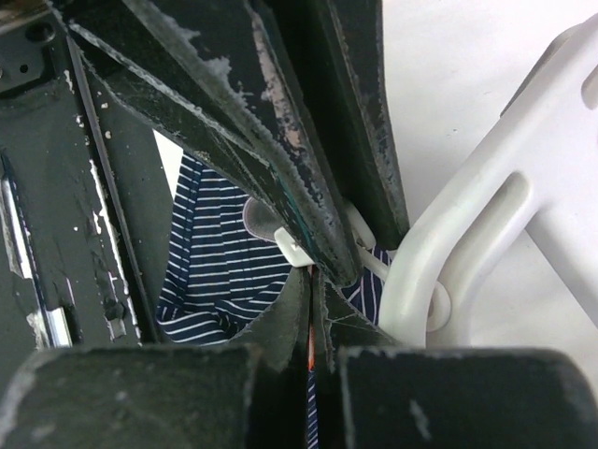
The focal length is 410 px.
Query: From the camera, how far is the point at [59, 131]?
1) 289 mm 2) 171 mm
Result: 1
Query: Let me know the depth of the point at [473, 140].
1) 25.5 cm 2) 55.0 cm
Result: 1
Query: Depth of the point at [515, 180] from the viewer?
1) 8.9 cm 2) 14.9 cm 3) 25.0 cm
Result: 1
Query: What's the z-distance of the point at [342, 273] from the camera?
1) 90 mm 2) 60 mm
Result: 1
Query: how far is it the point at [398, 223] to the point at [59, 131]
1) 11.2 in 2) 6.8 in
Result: 1
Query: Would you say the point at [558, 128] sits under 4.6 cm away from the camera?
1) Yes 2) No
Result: 2
